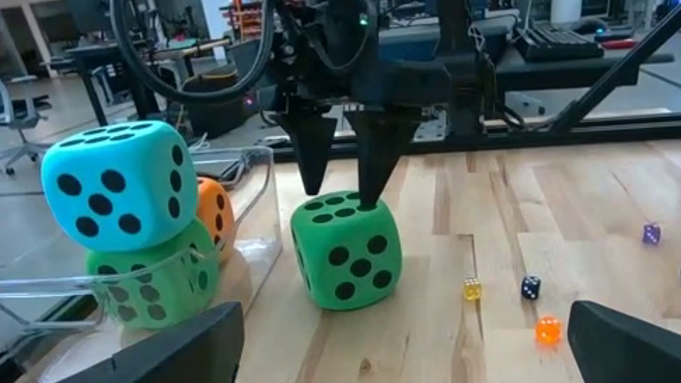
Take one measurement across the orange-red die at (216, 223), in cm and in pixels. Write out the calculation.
Physical span: about 8.2 cm
Opposite edges: (212, 179), (219, 257)
Span in the image = sqrt((219 - 212)^2 + (257 - 179)^2) = 78 px
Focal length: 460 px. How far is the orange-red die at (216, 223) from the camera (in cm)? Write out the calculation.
Depth = focal length * physical span / span in the image = 460 * 8.2 / 78 = 48.4 cm
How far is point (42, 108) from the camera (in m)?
4.37
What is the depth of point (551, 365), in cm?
30.6
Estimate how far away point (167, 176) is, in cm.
33.6
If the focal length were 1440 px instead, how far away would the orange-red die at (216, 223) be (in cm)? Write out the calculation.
Depth = focal length * physical span / span in the image = 1440 * 8.2 / 78 = 151.4 cm
